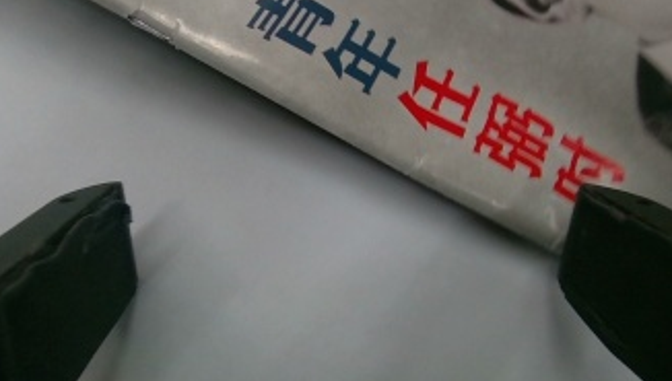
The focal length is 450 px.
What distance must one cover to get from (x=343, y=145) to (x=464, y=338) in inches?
2.13

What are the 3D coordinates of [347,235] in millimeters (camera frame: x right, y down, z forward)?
(3, 11, 104)

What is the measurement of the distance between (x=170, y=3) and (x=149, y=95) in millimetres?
26

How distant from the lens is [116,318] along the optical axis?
82 mm

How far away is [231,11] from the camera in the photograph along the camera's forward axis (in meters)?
0.092

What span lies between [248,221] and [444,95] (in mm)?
54

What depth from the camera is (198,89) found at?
0.381 feet

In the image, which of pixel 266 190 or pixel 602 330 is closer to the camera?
pixel 602 330

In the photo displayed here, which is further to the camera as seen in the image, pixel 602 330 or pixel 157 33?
pixel 157 33

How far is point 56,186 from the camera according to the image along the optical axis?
10.0 cm

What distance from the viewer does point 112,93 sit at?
4.43 inches

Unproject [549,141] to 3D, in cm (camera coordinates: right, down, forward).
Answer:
(4.5, -1.0, 9.7)

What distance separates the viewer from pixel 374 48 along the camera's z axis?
3.81 inches

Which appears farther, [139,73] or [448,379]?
[139,73]

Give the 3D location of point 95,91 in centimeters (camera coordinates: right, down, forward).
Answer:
(-6.2, -2.5, 11.2)

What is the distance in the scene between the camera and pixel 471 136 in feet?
0.317

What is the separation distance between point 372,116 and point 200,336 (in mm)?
58

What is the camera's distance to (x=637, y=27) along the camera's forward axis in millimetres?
115

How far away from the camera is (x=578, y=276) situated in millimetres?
85

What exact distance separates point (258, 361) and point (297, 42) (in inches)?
2.61
